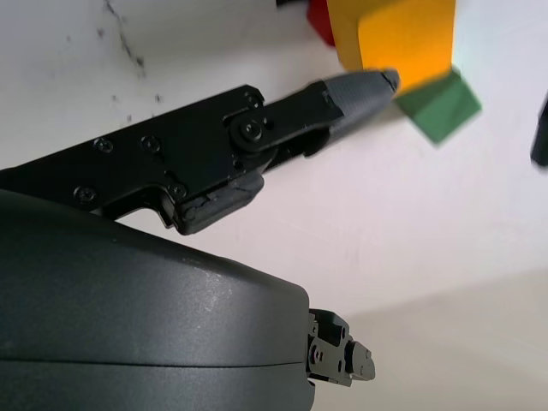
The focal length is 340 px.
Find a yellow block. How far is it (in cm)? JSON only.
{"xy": [404, 36], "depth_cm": 15.0}
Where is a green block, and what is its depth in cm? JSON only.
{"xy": [442, 104], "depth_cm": 24.9}
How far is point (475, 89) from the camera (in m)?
0.30
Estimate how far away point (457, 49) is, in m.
0.27
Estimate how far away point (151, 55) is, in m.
0.23
